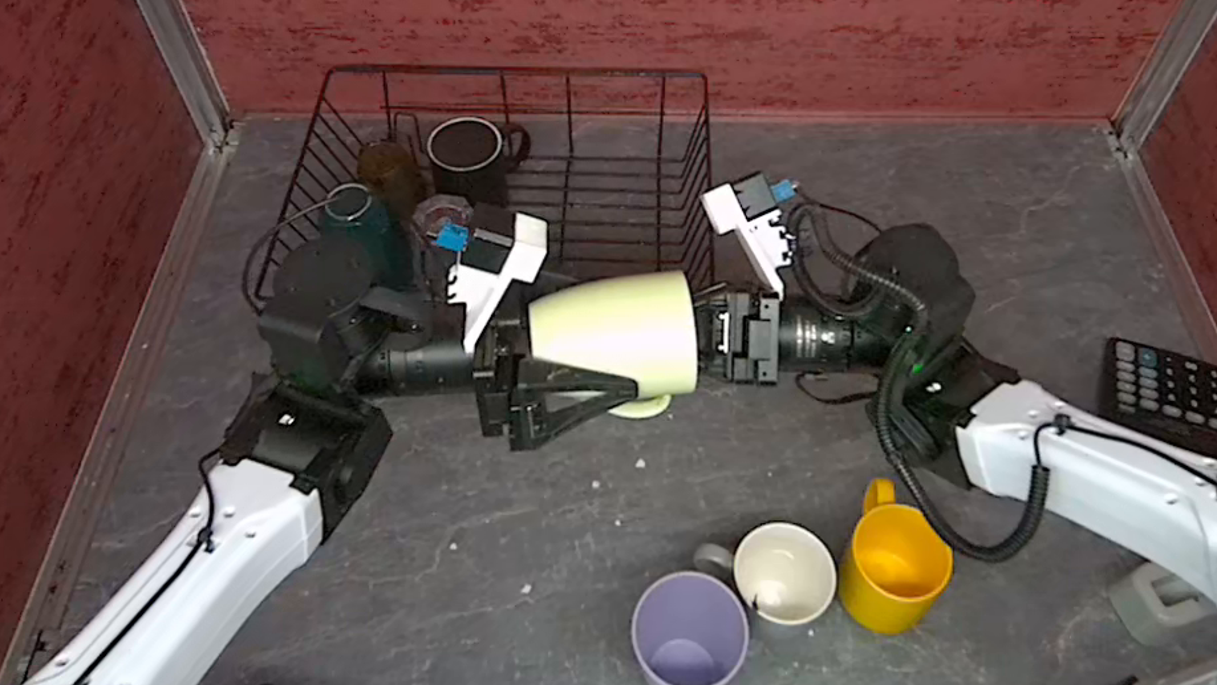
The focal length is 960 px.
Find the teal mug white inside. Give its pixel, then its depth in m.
(352, 215), 0.957 m
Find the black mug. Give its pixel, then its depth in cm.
(471, 155), 104.3 cm
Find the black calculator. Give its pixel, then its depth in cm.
(1187, 397), 97.3 cm
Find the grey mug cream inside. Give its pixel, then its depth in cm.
(788, 570), 85.9 cm
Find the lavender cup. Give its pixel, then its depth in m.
(689, 636), 0.831 m
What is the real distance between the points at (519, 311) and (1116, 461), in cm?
36.4
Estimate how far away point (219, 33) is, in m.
1.169
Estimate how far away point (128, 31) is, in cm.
107.4
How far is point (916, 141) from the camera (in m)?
1.230
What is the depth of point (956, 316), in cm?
60.3
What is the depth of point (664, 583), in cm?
74.1
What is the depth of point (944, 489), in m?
0.933
